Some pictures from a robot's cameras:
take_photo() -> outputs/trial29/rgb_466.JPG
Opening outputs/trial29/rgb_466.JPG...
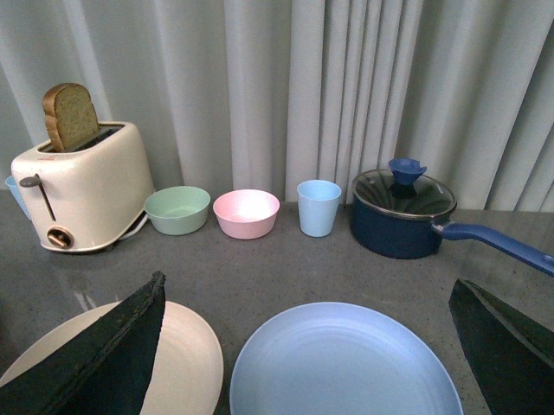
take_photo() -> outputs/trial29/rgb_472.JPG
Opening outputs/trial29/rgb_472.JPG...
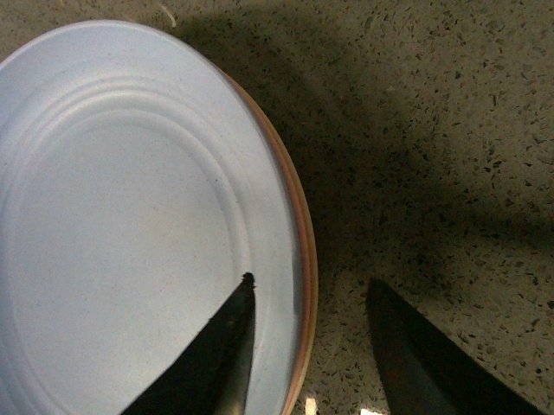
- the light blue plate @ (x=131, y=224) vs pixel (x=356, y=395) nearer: pixel (x=356, y=395)
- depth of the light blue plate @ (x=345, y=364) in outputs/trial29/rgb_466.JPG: 38.7cm
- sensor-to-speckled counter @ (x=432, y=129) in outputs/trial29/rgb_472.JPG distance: 13.5cm
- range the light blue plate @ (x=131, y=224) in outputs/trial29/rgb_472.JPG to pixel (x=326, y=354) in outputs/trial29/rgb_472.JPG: 10.7cm
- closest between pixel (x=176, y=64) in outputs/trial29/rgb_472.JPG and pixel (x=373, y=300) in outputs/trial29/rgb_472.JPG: pixel (x=373, y=300) in outputs/trial29/rgb_472.JPG
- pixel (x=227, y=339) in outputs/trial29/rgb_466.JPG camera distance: 42.5cm
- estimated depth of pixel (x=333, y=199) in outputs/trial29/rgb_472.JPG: 14.8cm
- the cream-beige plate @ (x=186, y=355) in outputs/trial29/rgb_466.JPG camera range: 38.9cm
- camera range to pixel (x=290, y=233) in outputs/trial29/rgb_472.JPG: 11.4cm
